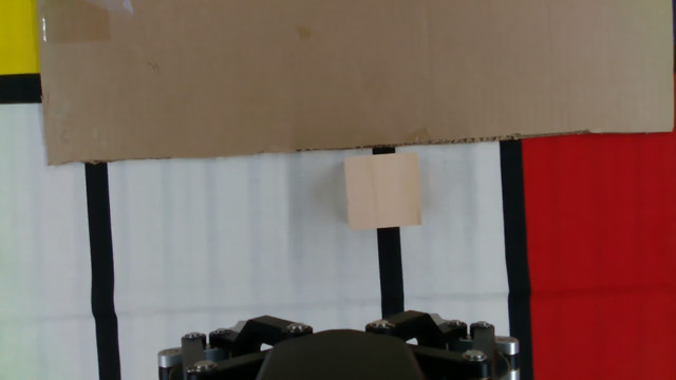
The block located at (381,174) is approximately 6 cm in width.
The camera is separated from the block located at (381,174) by 39 cm.
